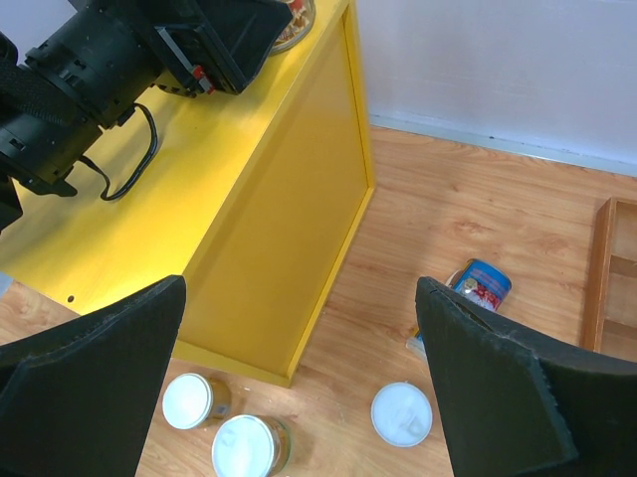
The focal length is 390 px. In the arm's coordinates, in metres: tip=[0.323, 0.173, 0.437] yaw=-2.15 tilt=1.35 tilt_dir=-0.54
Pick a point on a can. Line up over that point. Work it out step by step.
Can: pixel (251, 444)
Where the gripper would land: (372, 393)
Gap right in the picture ≈ -0.137 m
Gap up in the picture ≈ -0.060 m
Picture right, in the arm's axes = (cos(yaw), sin(yaw)) = (cos(-2.15), sin(-2.15)) = (-0.547, -0.837)
Picture up, in the arm's axes = (-sin(yaw), cos(yaw)) = (0.837, -0.547)
Move = gap right * picture right + gap up * picture up = -0.137 * (-0.547, -0.837) + (-0.060) * (0.837, -0.547) = (0.025, 0.147) m
New position = tip + move = (0.323, 0.173) + (0.025, 0.147) = (0.348, 0.320) m
Distance to move = sqrt(0.025^2 + 0.147^2) = 0.149 m
Lined up before moving (within 0.02 m)? 0.149 >= 0.02, so no
